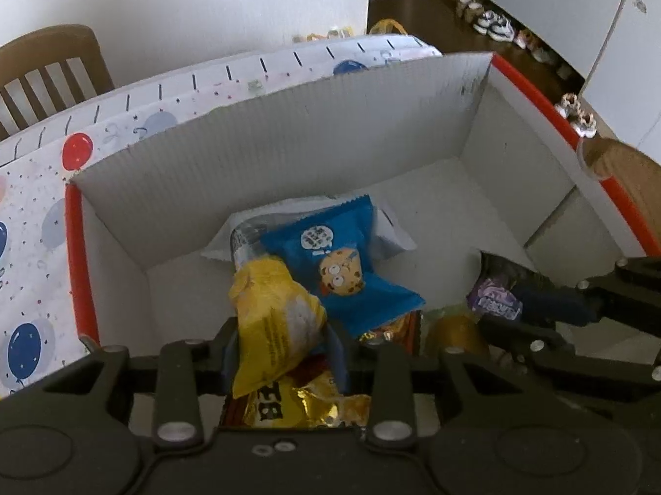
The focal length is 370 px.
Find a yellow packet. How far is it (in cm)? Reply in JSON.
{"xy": [275, 318], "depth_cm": 13.1}
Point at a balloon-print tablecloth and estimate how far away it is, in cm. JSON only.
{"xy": [9, 212], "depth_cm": 28.3}
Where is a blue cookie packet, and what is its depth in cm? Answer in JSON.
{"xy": [337, 261], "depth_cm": 17.6}
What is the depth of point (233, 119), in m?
0.175
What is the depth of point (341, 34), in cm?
101.0
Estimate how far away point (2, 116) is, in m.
0.550
